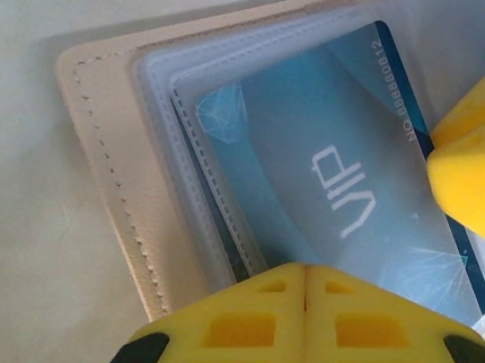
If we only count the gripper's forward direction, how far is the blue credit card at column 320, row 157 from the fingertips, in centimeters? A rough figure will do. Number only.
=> 2
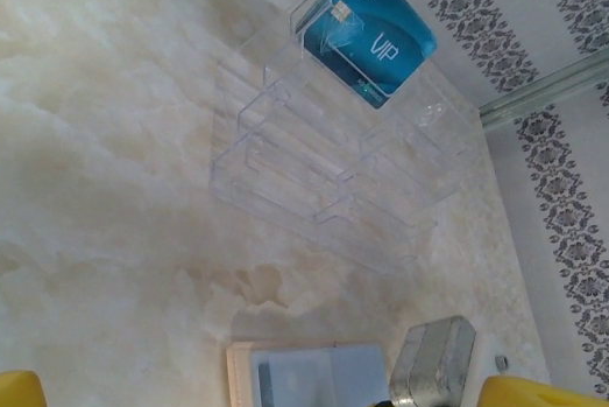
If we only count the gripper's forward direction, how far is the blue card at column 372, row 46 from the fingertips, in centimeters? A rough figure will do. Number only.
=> 24
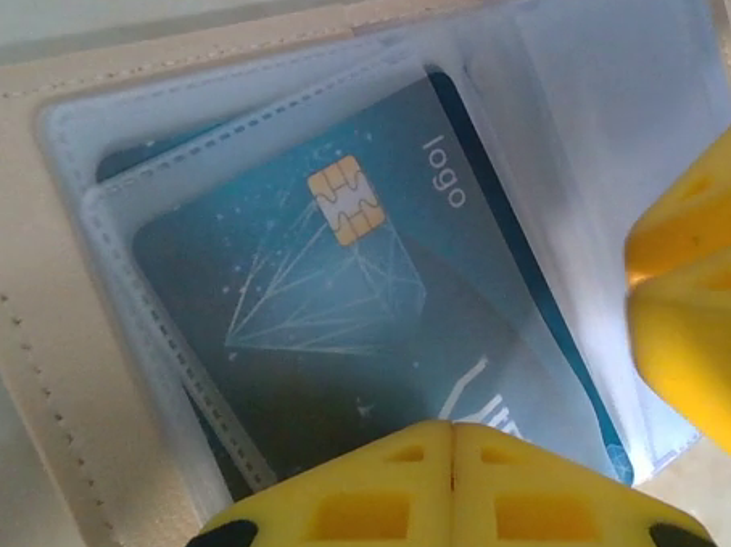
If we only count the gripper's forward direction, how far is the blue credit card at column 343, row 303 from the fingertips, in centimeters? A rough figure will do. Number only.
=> 1
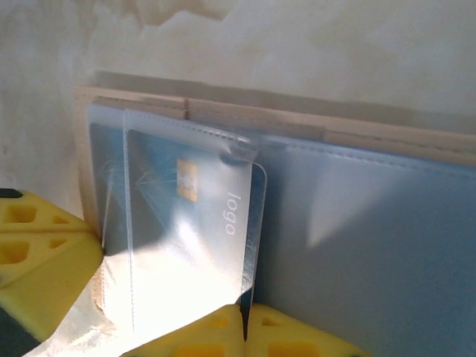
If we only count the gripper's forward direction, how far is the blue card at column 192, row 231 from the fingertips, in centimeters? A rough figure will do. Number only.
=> 2
